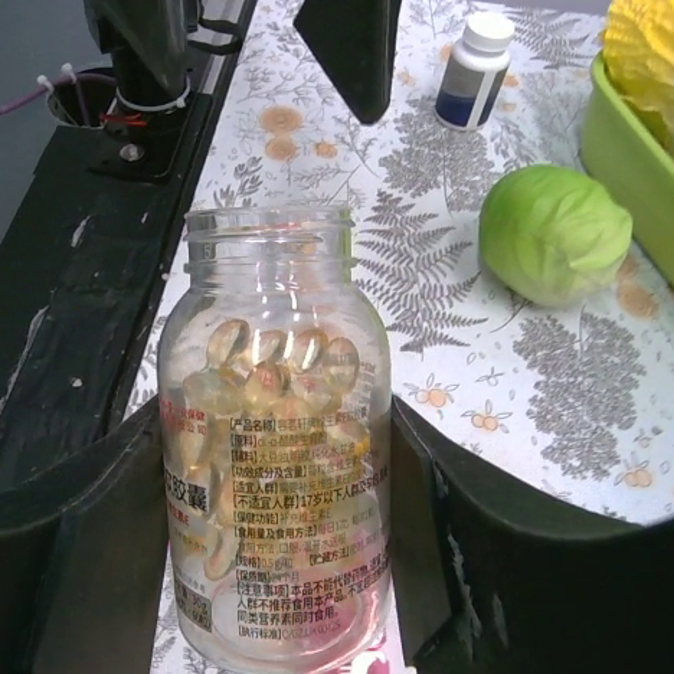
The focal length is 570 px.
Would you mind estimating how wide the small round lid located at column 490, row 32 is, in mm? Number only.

37

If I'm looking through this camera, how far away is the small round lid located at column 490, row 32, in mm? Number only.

451

